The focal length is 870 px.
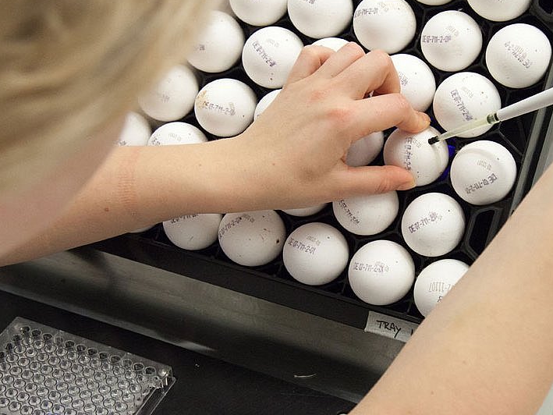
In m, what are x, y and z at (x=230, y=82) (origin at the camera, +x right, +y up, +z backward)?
(-0.05, 0.12, -0.87)

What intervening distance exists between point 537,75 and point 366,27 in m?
0.17

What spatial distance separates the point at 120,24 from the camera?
39 cm

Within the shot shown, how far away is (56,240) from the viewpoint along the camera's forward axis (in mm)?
803

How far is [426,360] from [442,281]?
155 mm

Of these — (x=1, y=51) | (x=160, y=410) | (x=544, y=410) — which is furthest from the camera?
(x=544, y=410)

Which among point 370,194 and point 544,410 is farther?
point 544,410

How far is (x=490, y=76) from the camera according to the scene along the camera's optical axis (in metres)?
0.81

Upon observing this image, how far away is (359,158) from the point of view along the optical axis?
2.61 feet

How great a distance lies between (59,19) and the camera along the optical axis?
0.38 metres

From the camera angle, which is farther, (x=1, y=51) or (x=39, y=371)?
(x=39, y=371)

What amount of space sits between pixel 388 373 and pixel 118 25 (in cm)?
33

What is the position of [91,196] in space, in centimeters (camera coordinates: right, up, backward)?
(-16, 1, -78)

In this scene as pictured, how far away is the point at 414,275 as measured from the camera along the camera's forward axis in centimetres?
77

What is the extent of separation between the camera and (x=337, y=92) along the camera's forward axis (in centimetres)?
75

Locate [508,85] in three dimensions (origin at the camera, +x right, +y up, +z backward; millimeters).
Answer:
(215, 113, -795)

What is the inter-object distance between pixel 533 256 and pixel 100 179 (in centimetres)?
38

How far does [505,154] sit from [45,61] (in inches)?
19.3

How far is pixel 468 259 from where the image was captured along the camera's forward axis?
2.50ft

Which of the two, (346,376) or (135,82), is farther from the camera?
(346,376)

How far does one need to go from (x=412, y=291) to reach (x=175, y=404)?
0.75 feet

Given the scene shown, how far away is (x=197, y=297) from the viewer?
84 cm

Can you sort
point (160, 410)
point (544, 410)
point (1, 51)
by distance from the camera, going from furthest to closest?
point (544, 410)
point (160, 410)
point (1, 51)
